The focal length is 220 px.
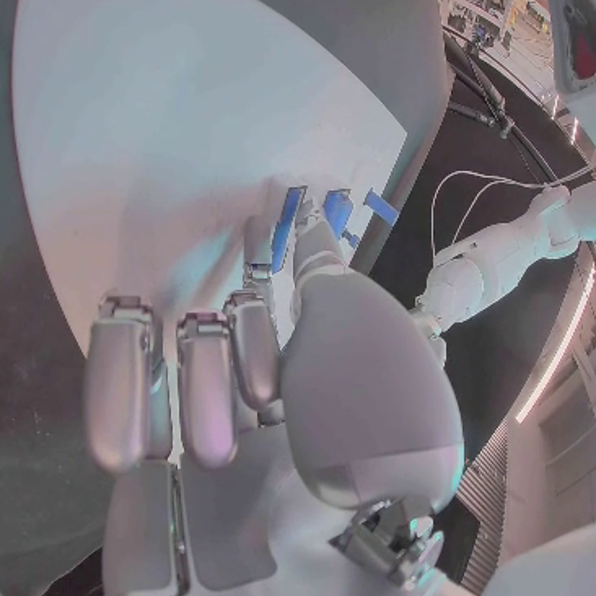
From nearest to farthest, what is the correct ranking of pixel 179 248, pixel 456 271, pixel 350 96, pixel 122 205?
pixel 122 205 → pixel 179 248 → pixel 350 96 → pixel 456 271

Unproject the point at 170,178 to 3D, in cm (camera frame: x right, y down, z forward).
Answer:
(-5.0, -3.8, 7.3)

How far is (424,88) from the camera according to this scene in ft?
0.82

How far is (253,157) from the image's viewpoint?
0.10m

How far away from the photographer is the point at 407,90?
0.685 ft

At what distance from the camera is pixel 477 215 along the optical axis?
553 mm

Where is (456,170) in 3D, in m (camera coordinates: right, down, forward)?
(0.504, -0.321, 0.546)

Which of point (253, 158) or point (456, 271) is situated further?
point (456, 271)

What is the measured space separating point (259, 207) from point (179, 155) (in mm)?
60

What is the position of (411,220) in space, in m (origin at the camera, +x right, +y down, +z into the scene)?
(0.380, -0.206, 0.666)

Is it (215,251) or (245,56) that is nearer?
(245,56)

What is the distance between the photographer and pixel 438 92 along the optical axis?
0.33 meters

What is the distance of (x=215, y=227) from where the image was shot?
4.21 inches

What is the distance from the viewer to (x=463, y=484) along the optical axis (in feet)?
2.76

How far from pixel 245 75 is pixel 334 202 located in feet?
0.31

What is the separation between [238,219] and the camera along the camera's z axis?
0.385ft

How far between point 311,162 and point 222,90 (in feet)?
0.27

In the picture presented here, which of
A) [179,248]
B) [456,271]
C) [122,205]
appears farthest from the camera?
[456,271]

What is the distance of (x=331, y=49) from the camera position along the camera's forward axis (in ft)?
0.31

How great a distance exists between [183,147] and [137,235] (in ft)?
0.11

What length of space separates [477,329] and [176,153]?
108.9 centimetres

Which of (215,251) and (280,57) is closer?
(280,57)
